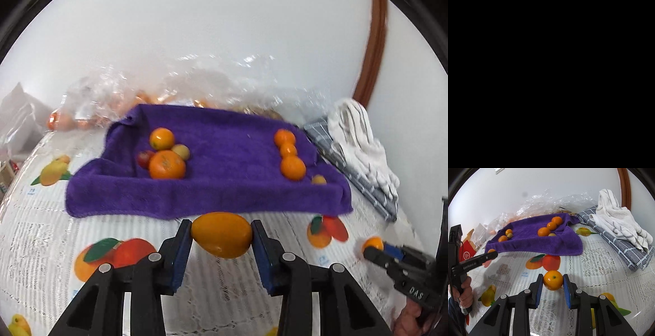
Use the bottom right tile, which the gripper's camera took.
How far is the spot at [505, 213] from where the picture was taken?
approximately 396 mm
From the viewpoint of this shot, is the spot at [507, 217] under 810 mm away?
yes
What's the distance from my viewpoint to the spot at [551, 241]?
approximately 181 mm
From the camera, how far is the spot at [594, 243]?
approximately 195 mm
The spot at [611, 229] or the spot at [504, 203], farther from camera?
the spot at [504, 203]
Quick one: depth of the spot at [604, 275]?
approximately 126 mm
Kindly provide the distance between the spot at [611, 229] and the spot at [507, 217].
approximately 533 mm
